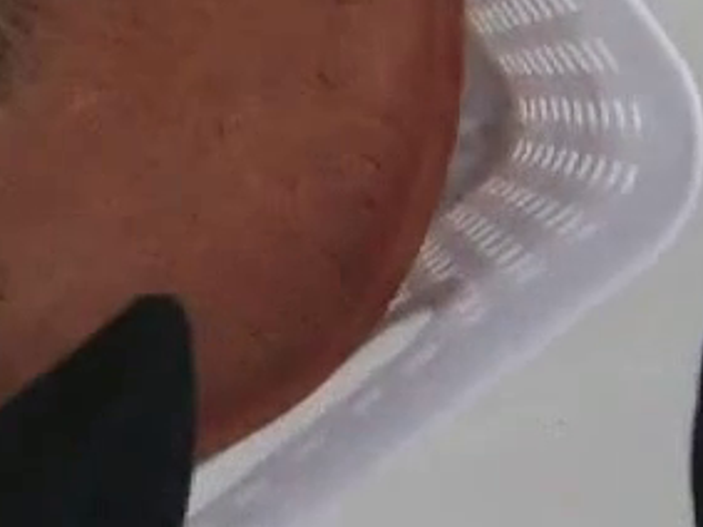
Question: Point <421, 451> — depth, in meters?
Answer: 0.254 meters.

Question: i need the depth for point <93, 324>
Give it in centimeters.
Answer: 21.3 centimeters.

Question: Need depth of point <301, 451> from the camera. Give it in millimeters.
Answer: 252 millimeters.

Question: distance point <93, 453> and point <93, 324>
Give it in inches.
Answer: 4.9 inches.

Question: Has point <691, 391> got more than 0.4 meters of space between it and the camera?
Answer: No.

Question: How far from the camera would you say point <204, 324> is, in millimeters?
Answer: 207 millimeters.

